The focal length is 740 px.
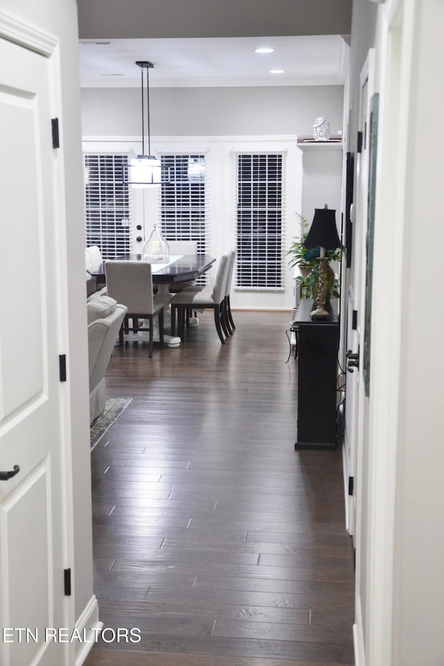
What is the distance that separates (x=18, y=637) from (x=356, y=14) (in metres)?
3.34

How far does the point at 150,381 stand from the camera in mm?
6926

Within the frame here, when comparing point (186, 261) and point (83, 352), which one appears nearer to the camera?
point (83, 352)

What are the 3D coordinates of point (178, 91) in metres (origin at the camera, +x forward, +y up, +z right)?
(10.56, 3.43, -0.62)

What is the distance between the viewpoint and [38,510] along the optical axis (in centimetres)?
234

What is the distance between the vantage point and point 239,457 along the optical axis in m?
4.91

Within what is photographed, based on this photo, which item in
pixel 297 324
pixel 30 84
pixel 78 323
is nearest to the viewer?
pixel 30 84

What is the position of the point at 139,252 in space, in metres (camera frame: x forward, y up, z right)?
(11.07, 1.21, -1.23)

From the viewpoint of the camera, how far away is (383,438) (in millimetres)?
2115

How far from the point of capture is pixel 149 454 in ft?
16.2

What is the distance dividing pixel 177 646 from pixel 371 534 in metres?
1.07

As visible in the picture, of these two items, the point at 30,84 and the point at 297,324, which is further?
the point at 297,324

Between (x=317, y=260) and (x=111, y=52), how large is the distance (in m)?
4.61

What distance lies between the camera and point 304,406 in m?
4.97

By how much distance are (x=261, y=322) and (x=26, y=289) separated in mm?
7913

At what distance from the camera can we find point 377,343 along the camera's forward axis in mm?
2195

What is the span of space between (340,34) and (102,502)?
3136 millimetres

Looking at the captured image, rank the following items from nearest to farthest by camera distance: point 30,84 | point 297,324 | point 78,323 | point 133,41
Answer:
point 30,84 < point 78,323 < point 297,324 < point 133,41

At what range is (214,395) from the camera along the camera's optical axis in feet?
21.2

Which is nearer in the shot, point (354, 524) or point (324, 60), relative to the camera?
point (354, 524)

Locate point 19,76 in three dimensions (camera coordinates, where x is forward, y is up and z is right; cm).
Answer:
(211, 73, -58)

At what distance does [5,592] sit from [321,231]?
315cm

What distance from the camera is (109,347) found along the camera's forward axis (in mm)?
5348
